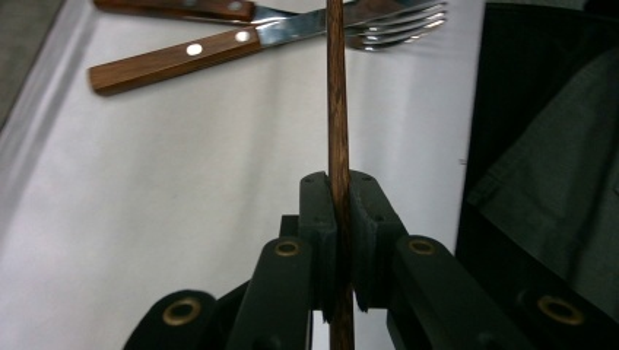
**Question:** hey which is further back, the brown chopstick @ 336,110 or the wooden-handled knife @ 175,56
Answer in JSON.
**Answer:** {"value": "wooden-handled knife"}

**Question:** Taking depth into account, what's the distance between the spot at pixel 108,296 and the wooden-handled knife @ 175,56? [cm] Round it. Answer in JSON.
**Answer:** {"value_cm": 13}

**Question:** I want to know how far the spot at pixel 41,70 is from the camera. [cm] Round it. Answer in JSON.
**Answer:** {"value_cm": 18}

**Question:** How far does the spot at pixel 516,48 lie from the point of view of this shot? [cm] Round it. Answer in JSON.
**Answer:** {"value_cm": 24}

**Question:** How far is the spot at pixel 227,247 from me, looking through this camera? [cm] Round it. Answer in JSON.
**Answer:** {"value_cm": 16}

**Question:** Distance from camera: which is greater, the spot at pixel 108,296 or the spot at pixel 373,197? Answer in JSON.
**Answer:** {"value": "spot at pixel 108,296"}

